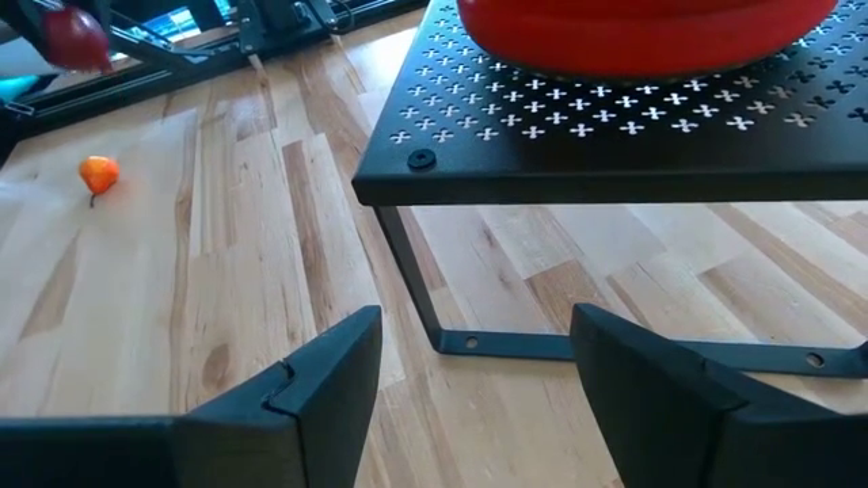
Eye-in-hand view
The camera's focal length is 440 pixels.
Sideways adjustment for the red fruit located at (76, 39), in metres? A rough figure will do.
Left: 0.28 metres

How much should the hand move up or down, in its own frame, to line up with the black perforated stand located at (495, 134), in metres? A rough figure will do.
Up: 0.04 metres

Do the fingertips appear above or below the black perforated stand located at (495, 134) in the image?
Below

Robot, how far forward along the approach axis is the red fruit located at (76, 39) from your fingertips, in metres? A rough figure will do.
0.26 metres

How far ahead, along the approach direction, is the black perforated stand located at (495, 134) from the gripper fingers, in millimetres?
62 millimetres

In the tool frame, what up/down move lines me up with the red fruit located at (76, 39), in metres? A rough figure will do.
Up: 0.08 metres

